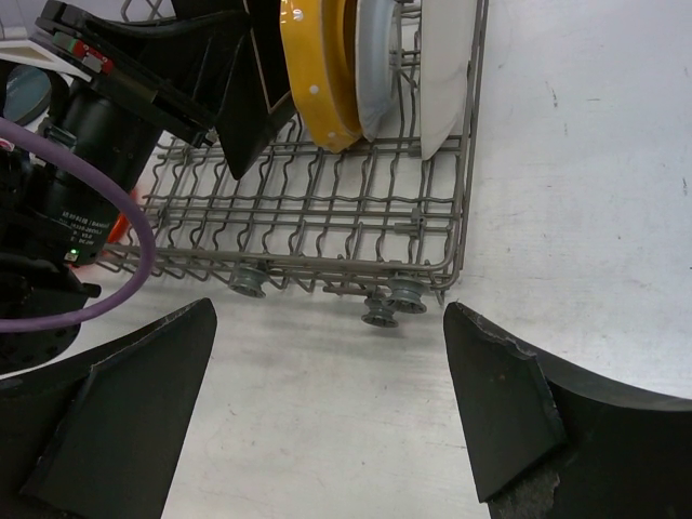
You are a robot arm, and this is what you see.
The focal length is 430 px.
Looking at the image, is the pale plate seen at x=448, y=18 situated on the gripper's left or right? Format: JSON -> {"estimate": "right"}
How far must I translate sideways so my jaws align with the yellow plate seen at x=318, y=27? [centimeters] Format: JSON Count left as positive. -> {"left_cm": 1.5}
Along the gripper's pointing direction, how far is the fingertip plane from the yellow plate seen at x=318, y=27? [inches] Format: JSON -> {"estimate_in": 9.1}
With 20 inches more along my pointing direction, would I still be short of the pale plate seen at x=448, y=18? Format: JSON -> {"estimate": false}
